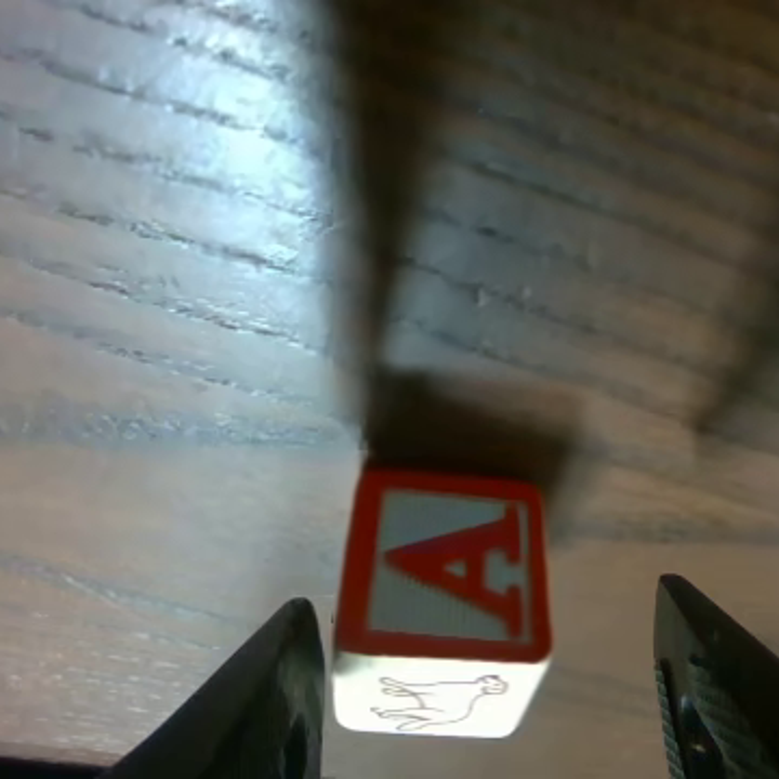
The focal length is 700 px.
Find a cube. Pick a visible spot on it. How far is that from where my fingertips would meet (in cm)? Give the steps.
Where the fingertips would meet: pixel (463, 643), depth ≈ 9.5 cm
Cube: pixel (440, 637), depth ≈ 9.0 cm
Ahead = object depth − fingertip depth = 9.0 − 9.5 = -0.5 cm
Right of the fingertips ≈ -0.3 cm
Down from the fingertips ≈ -0.3 cm
Total distance = √(ahead² + right² + down²) = √((-0.5)² + (-0.3)² + (-0.3)²) = 0.7 cm
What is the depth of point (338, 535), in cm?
12.5
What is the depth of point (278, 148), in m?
0.072
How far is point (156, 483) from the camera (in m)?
0.115
